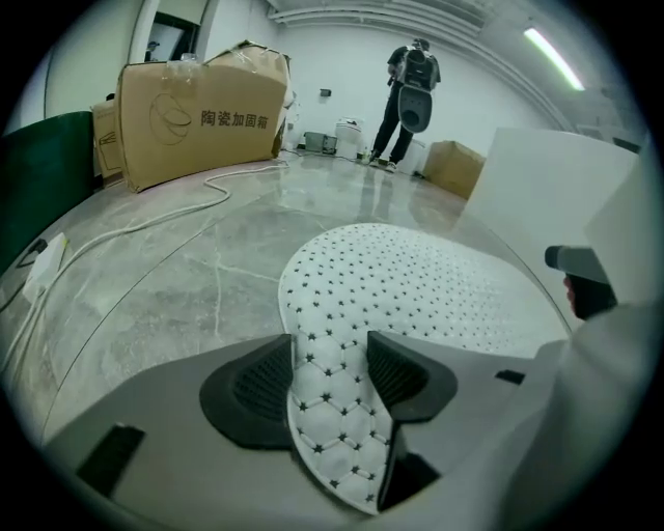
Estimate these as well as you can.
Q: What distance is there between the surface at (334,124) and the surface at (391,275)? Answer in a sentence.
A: The actual distance between the surface at (334,124) and the surface at (391,275) is close to 297.4 centimeters.
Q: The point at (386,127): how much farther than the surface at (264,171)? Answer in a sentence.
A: With the surface at (264,171) set to zero depth, the point at (386,127) sits at 70.8 centimeters.
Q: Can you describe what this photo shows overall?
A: A wide-angle view shows a room with a shiny grey tiled floor, white walls and pipes along the ceiling. A white padded item with a dotted pattern is between the dark jaws of a gripper in the foreground. Cardboard boxes, a white cable and someone in dark clothes standing near the far wall can also be seen.
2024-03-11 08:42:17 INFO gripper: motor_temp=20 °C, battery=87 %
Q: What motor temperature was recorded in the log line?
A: The recorded motor temperature was 20 °C.
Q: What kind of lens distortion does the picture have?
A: Strong fisheye curve with dark corners
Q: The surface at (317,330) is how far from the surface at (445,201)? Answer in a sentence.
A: The segment joining the surface at (445,201) and the surface at (317,330) has a length of 106.3 centimeters.
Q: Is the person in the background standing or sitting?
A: The person is standing.
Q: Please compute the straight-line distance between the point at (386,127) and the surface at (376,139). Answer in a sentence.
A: The surface at (376,139) lies at a distance from the point at (386,127) of about 17.0 centimeters.
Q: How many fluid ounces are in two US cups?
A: 16 fluid ounces
